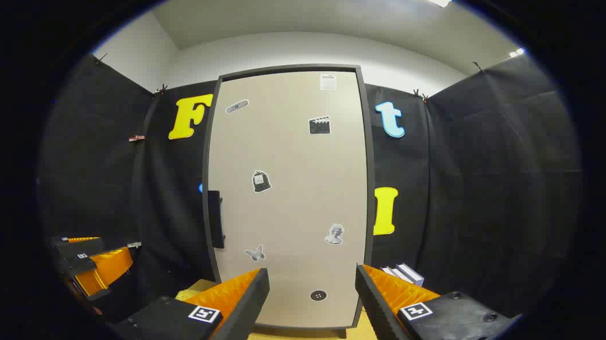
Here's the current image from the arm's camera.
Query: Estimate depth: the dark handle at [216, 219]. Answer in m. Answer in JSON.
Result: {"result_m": 0.370}
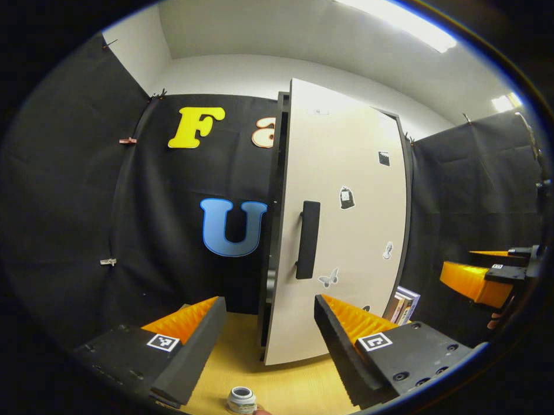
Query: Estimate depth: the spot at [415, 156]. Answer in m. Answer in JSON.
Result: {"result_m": 1.069}
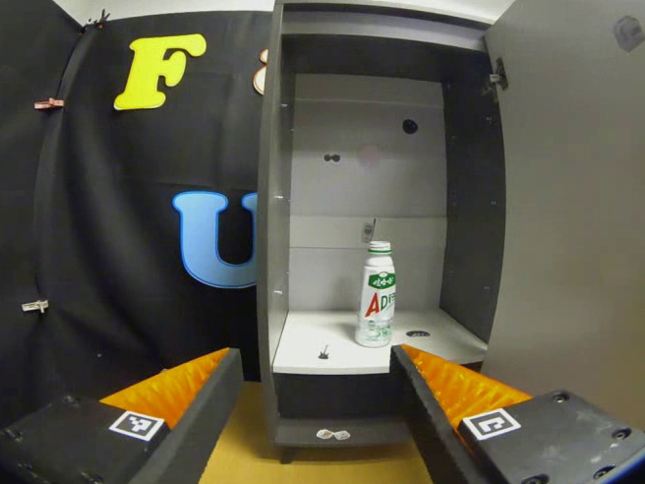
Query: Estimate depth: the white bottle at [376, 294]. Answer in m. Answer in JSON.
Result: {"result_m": 0.501}
